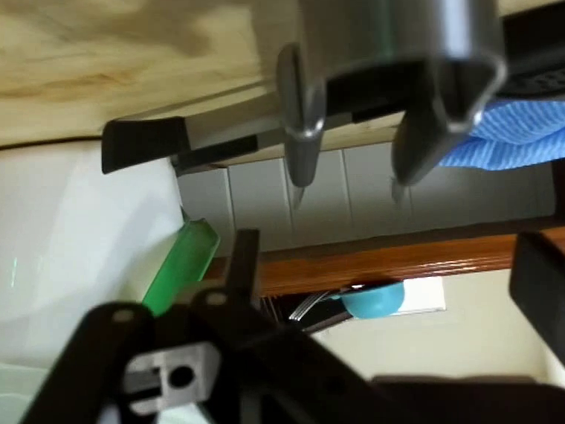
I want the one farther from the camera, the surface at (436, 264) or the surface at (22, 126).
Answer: surface at (436, 264)
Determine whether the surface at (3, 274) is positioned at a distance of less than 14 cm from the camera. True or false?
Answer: false
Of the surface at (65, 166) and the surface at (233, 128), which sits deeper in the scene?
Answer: surface at (65, 166)
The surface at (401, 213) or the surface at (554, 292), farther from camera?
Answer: surface at (401, 213)
